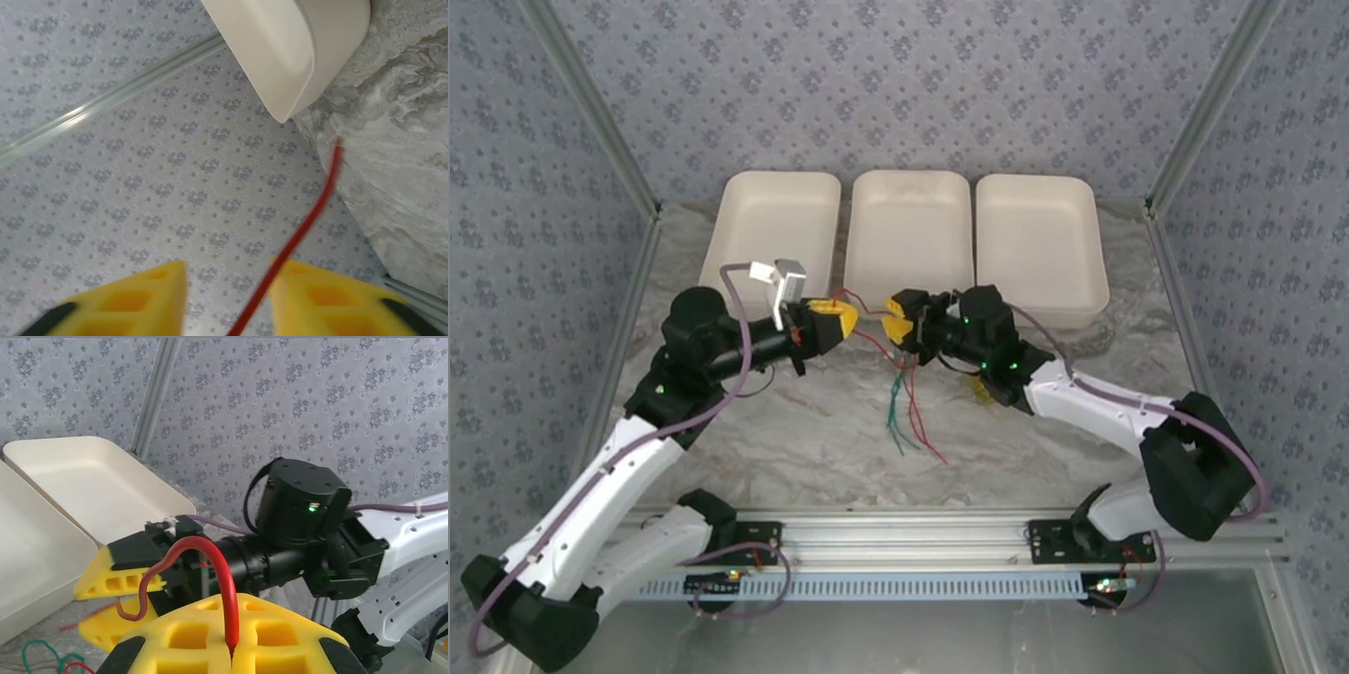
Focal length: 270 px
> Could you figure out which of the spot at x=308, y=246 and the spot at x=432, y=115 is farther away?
spot at x=308, y=246
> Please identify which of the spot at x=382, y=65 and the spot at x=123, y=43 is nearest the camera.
spot at x=382, y=65
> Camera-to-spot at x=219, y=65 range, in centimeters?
74.4
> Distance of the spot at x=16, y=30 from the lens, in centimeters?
47.0
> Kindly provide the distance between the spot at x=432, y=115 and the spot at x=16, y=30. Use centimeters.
62.9
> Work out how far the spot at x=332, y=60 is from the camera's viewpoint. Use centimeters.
27.9
